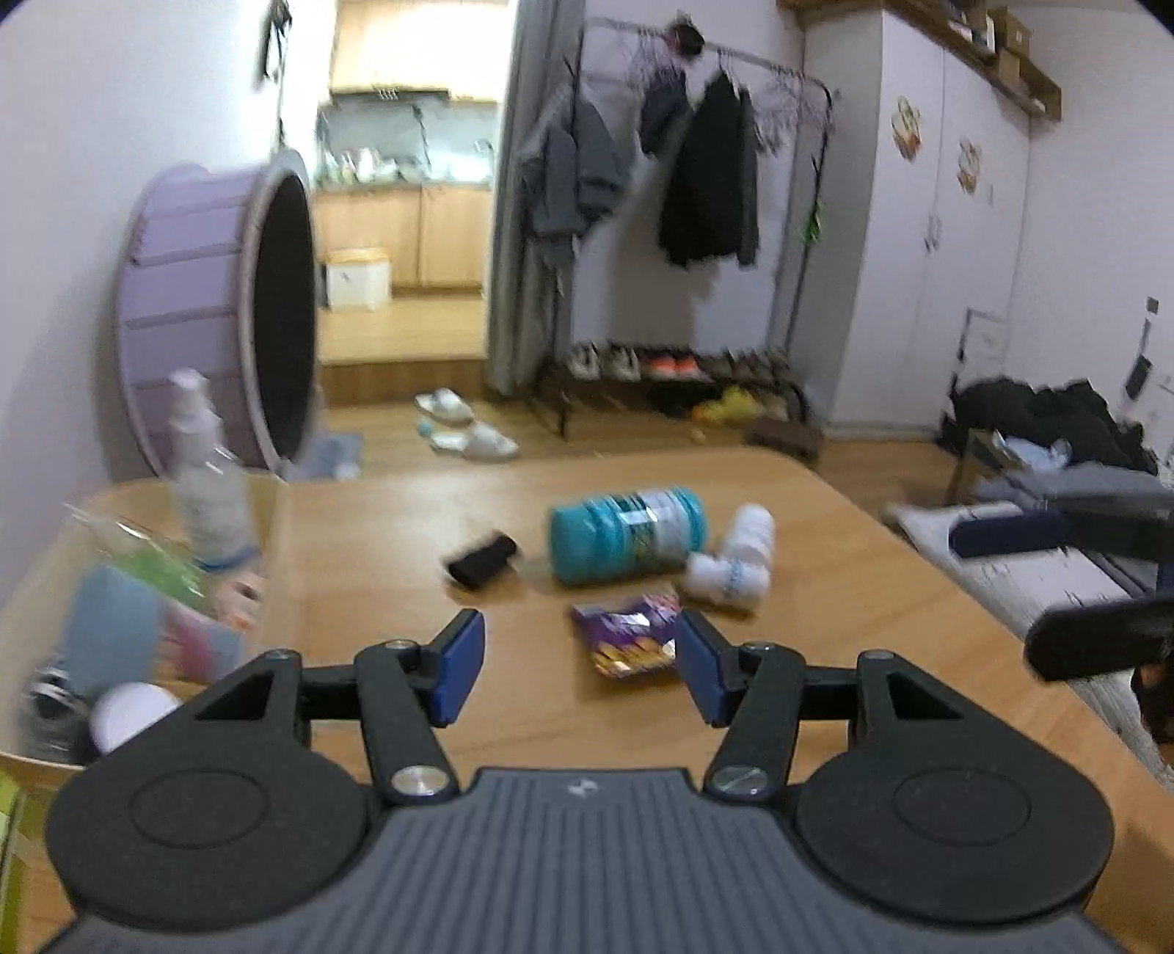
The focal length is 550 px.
object width the teal jar = 48 mm
estimated depth of the teal jar = 305 mm
est. length of the teal jar = 96 mm
the white spray bottle range from camera = 213 mm
